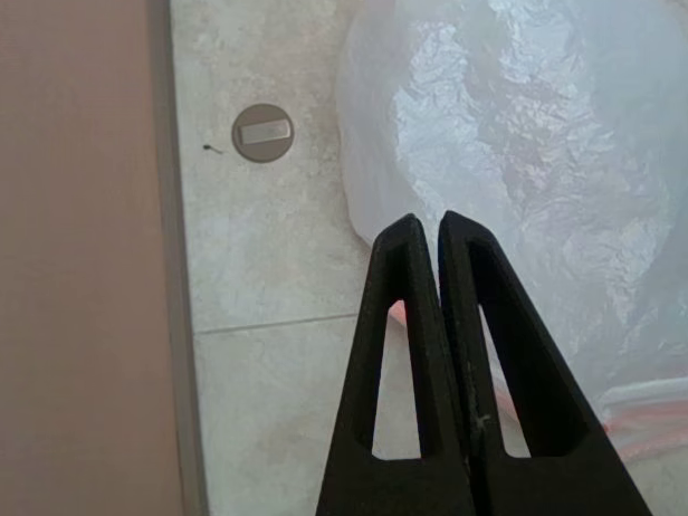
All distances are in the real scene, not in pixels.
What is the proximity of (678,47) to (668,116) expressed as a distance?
0.08m

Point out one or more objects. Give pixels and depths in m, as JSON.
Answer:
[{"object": "new bag", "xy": [552, 173], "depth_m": 0.538}]

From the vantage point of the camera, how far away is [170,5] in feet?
2.41

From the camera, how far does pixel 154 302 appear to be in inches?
22.52

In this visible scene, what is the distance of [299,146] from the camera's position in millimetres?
704

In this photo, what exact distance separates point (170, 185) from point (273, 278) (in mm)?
122

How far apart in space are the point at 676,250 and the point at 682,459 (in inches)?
7.81

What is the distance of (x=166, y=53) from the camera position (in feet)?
2.31

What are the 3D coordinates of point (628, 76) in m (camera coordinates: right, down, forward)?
(0.218, -0.140, 0.558)

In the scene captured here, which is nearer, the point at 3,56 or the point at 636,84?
the point at 3,56

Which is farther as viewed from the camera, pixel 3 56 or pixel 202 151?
pixel 202 151

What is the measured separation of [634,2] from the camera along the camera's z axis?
1.908 ft

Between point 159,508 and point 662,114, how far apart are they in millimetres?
479

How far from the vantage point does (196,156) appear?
70.3 cm

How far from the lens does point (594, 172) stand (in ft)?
1.77

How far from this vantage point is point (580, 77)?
54.8 cm

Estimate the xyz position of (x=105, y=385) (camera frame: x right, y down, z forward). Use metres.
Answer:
(-0.150, 0.080, 0.462)
